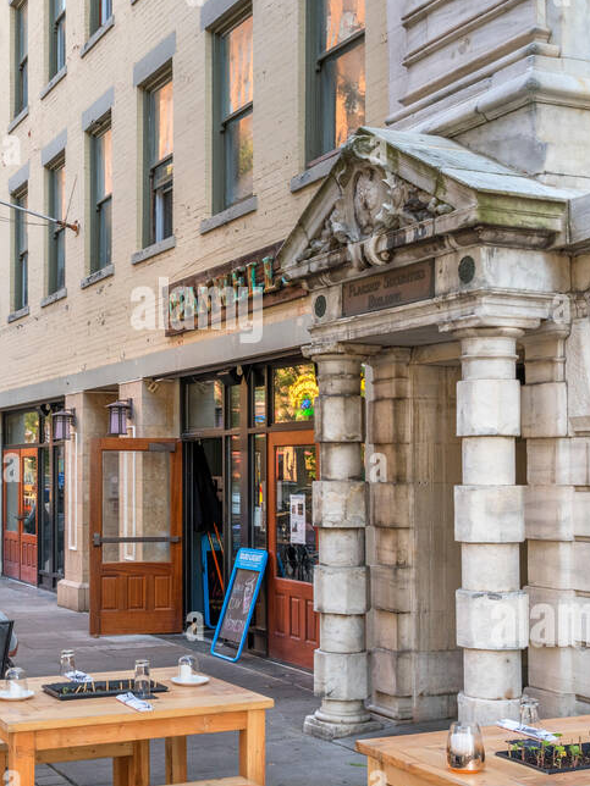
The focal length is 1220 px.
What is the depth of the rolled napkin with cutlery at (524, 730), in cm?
528.9
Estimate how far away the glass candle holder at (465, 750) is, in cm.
473.4
